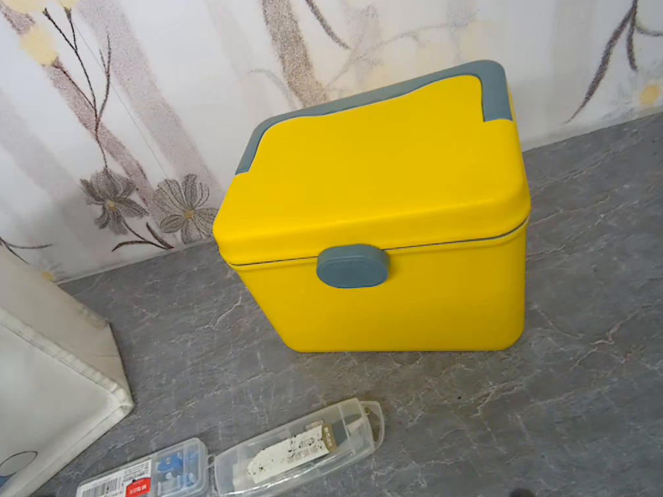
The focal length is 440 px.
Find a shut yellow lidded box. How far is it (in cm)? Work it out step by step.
Pixel: (375, 216)
Opposite edges: (222, 257), (530, 197)
Size in pixels = √((530 − 222)² + (257 − 197)²) = 314 px
True size ≈ 20.1 cm
Distance = focal length × true size / size in pixels = 440 × 20.1 / 314 = 28.2 cm
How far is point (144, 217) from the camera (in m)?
0.61
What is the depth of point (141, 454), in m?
0.42
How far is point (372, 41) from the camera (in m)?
0.44
